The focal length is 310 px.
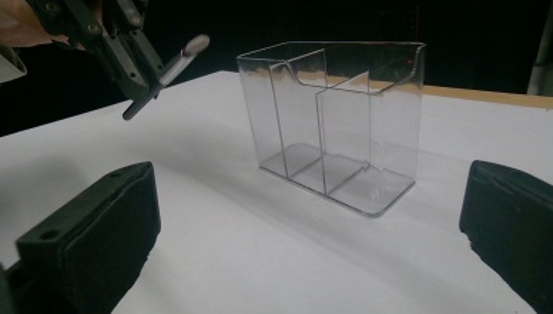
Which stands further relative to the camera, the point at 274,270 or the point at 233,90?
the point at 233,90

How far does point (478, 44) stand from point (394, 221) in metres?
1.717

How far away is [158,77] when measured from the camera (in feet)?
0.621

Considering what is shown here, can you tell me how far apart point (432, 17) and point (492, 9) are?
0.303 meters

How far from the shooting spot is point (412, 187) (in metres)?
0.230

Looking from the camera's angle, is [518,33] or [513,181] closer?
[513,181]

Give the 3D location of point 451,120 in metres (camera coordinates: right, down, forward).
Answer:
(0.183, -0.038, 0.320)

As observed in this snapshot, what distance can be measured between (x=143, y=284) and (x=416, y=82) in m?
0.204

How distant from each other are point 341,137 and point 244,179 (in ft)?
0.367

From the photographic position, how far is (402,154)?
207mm

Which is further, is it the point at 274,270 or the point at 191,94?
the point at 191,94

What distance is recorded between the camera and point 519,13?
1326mm

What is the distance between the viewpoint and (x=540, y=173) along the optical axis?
22.2cm

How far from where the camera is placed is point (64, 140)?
0.427 metres

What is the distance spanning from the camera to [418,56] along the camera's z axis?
18.4cm

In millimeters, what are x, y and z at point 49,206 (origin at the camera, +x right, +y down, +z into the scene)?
(-204, 44, 279)

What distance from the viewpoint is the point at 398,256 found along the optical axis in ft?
0.577
